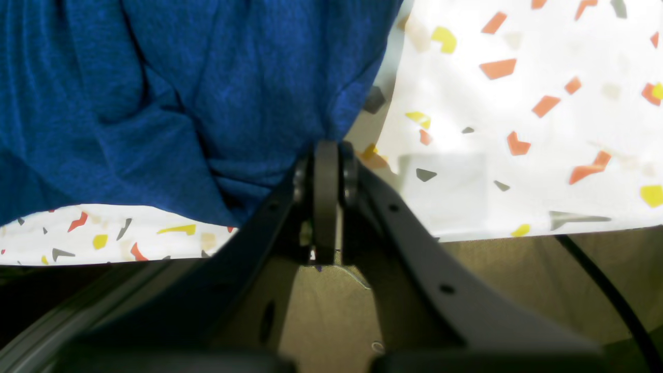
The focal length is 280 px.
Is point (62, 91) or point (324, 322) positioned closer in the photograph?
point (62, 91)

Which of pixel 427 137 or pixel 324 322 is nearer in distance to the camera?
pixel 427 137

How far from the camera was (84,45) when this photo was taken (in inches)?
5.02

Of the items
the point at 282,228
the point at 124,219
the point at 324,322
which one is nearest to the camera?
the point at 282,228

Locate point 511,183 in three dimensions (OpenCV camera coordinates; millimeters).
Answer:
(86, -2, 136)

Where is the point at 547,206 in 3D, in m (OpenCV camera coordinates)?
(0.103, 0.010, 0.134)

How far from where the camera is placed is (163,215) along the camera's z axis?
182 mm

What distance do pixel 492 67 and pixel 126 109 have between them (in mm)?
170

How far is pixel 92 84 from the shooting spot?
0.429 ft

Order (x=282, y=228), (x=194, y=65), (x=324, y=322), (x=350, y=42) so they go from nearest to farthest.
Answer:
1. (x=282, y=228)
2. (x=350, y=42)
3. (x=194, y=65)
4. (x=324, y=322)

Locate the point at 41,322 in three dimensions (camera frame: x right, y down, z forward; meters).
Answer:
(-0.300, 0.140, 0.287)

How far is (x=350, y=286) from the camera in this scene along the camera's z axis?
1.066 metres

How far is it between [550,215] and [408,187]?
0.066 metres

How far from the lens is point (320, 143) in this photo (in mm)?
106

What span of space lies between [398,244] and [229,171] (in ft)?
0.322

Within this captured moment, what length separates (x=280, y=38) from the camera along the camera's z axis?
0.114 m

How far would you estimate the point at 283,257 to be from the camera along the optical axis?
79 mm

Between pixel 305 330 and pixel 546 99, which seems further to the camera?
pixel 305 330

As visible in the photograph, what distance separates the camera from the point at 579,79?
0.391 feet

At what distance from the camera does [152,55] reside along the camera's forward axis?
0.131m

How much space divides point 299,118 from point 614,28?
0.133 m

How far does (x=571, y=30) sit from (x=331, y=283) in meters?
1.062

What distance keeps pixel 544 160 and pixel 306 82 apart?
0.374 feet
